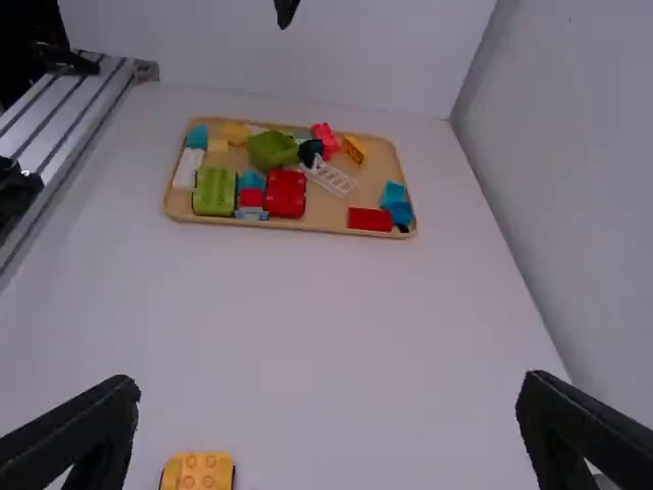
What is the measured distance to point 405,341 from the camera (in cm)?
48.5

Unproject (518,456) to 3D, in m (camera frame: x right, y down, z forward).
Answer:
(0.200, 0.217, 0.415)

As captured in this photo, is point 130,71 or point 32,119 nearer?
point 32,119

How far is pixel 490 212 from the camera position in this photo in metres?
0.693

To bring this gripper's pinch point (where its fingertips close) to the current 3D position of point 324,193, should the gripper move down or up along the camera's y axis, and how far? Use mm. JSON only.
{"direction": "up", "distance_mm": 125}

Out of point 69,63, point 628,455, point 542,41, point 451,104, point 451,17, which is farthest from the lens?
point 451,104

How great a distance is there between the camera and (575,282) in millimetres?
526

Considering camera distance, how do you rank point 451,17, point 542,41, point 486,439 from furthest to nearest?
point 451,17, point 542,41, point 486,439

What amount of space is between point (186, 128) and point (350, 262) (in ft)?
1.301

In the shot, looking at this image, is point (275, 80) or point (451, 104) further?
point (451, 104)

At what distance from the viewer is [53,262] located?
47.3 cm

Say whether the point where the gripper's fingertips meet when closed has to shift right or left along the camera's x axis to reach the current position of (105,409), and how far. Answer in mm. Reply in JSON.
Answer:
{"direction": "left", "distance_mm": 47}

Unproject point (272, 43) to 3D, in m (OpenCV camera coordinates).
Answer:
(-0.105, -0.396, 0.764)

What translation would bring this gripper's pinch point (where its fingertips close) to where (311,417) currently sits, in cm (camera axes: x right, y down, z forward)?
(-1.7, 13.5, 31.0)

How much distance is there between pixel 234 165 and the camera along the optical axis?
2.120 ft

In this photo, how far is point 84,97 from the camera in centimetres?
65.3

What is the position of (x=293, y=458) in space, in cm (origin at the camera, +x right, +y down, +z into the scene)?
(-3.3, 19.7, 37.6)

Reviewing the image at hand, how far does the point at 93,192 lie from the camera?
1.842 ft

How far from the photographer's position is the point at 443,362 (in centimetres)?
47.4

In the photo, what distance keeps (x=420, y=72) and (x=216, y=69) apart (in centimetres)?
41.4

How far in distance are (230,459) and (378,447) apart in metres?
0.144

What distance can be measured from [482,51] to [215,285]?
0.716m

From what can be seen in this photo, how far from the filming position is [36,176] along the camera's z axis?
1.639ft

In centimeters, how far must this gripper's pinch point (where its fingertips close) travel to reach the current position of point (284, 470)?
32.3

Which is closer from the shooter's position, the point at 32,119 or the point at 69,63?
the point at 32,119

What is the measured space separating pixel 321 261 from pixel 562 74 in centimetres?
44.8

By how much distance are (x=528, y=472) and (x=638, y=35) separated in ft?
1.669
